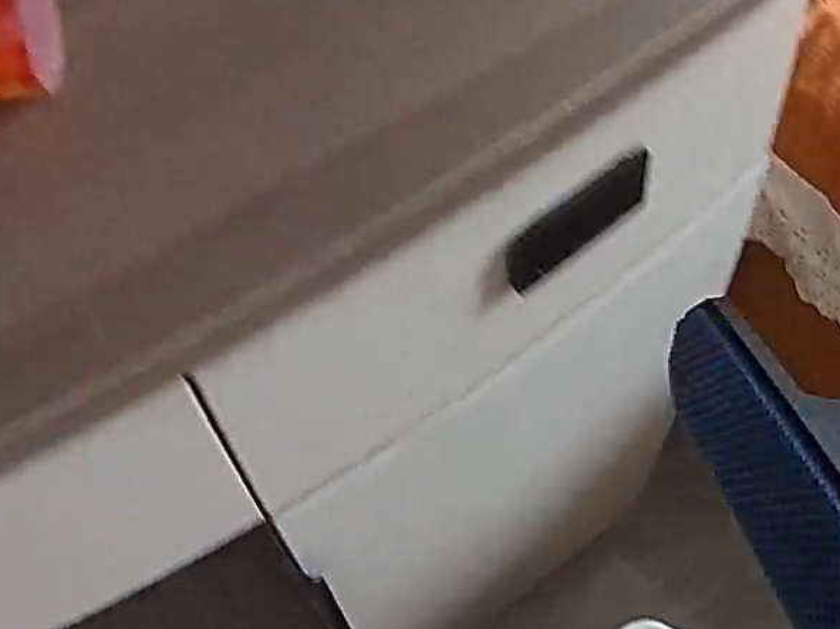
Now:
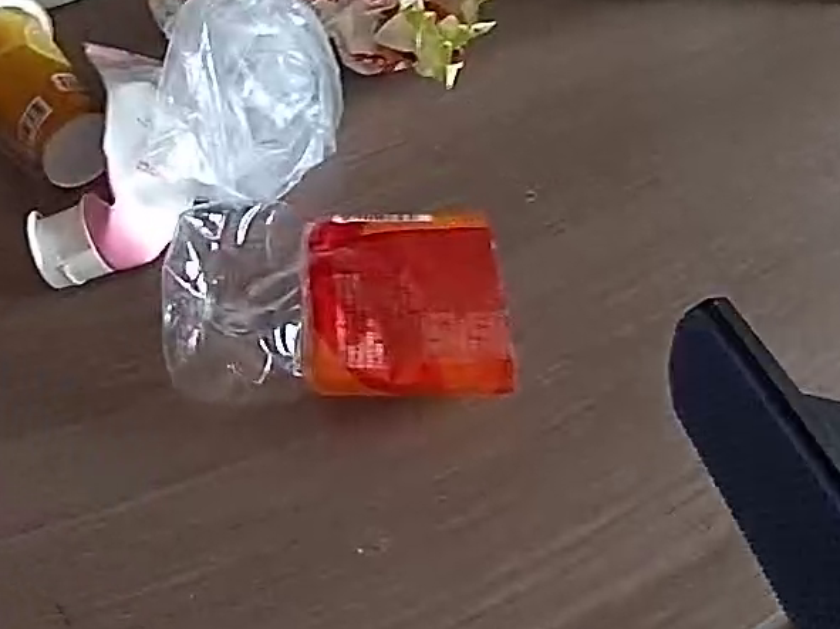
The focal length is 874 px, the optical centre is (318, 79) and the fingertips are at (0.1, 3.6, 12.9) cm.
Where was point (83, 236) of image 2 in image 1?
out of view
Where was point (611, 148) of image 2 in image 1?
out of view
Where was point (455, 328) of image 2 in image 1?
out of view
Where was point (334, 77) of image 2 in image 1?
out of view
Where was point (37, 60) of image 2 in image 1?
out of view
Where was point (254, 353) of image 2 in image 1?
out of view
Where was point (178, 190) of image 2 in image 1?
out of view
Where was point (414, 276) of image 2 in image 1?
out of view
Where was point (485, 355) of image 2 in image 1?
[2, 44]
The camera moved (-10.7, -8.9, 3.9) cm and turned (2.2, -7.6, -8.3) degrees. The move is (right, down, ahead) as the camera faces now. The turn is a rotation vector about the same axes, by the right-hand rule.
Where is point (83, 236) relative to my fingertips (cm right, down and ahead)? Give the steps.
Match in image 1: out of view, so can't triangulate
Depth ~ 30.0 cm
Right of the camera ~ -8.4 cm
Down from the camera ~ 5.6 cm
From the fingertips = (right, down, depth) - fingertips = (-8.4, 5.6, 30.0) - (0.1, 3.6, 12.9) = (-8.5, 2.0, 17.1) cm
Would the fingertips close on that exact spot? no
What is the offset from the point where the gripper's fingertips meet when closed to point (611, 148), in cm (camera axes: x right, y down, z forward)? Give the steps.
Match in image 1: out of view, so can't triangulate
Depth ~ 34.2 cm
Right of the camera ~ 12.0 cm
Down from the camera ~ 2.8 cm
From the fingertips = (right, down, depth) - fingertips = (12.0, 2.8, 34.2) - (0.1, 3.6, 12.9) = (11.9, -0.8, 21.3) cm
Would the fingertips close on that exact spot? no
